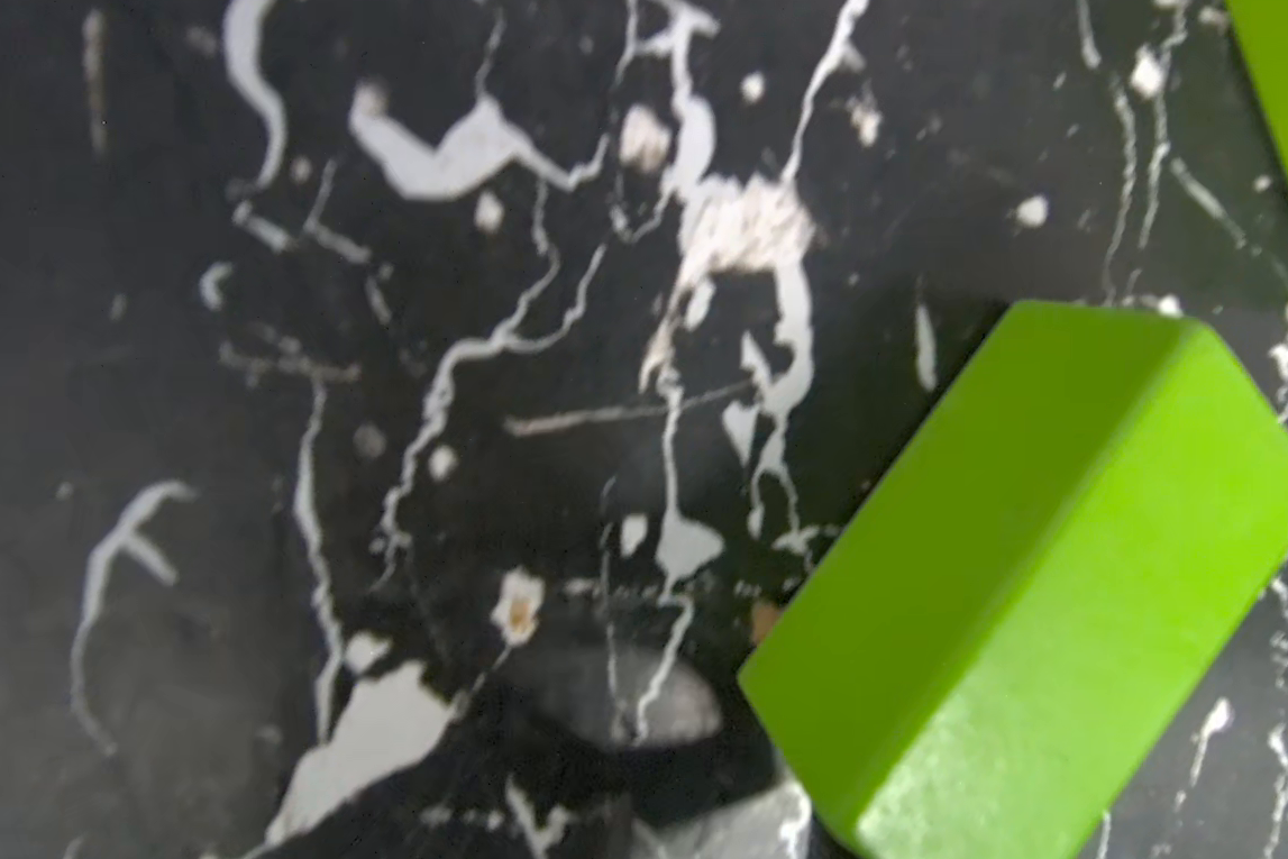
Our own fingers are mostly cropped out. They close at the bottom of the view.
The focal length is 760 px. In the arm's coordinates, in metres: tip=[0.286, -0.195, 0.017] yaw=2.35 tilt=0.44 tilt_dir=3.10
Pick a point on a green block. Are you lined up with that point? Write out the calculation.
Green block: pixel (909, 711)
Spot straight below the gripper: (711, 810)
Offset right in the picture: about 0.011 m
Offset up in the picture: about 0.027 m
Picture right, in the arm's axes = (cos(yaw), sin(yaw)) = (cos(2.35), sin(2.35)) = (-0.703, 0.711)
Picture up, in the arm's axes = (-sin(yaw), cos(yaw)) = (-0.711, -0.703)
Move = offset right * picture right + offset up * picture up = 0.011 * (-0.703, 0.711) + 0.027 * (-0.711, -0.703) = (-0.027, -0.011) m
New position = tip + move = (0.286, -0.195) + (-0.027, -0.011) = (0.259, -0.206) m
Distance to move = sqrt((-0.027)^2 + (-0.011)^2) = 0.029 m
Lined up (within 0.02 m)? 0.029 >= 0.02, so no
